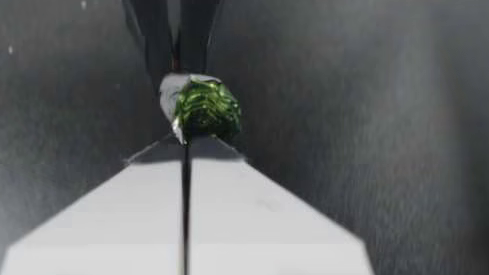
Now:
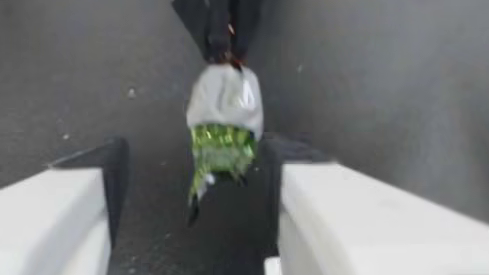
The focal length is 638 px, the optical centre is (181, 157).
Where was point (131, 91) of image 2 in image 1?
[83, 3]
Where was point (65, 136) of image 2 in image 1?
[10, 50]
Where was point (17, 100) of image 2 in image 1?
out of view
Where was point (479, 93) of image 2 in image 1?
[453, 23]
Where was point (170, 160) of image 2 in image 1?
[124, 81]
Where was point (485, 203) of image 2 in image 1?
[449, 143]
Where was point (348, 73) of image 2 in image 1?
out of view
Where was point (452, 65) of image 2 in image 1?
out of view
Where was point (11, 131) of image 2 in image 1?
out of view
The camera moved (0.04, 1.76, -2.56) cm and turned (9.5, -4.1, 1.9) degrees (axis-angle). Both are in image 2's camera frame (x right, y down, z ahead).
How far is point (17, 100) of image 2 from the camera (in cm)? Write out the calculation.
Match in image 1: out of view, so can't triangulate
Depth by eye ≈ 48.2 cm
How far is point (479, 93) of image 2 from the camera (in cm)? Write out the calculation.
Match in image 1: (453, 23)
Lens distortion: small
With the camera's turn undone = (453, 23) rotated by (-9.5, 4.1, -1.9) degrees = (499, 118)
Parallax in y = 118 - 93 = 25 px
Pixels from centre = 118 - 157 = -39 px
Depth = (focal length × move down - pixels from centre × move ahead) / parallax = (638 × 1.76 - (-39) × (-2.56)) / 25 = (1122.88 - 99.84) / 25 = 1023.04 / 25 = 40.9 cm
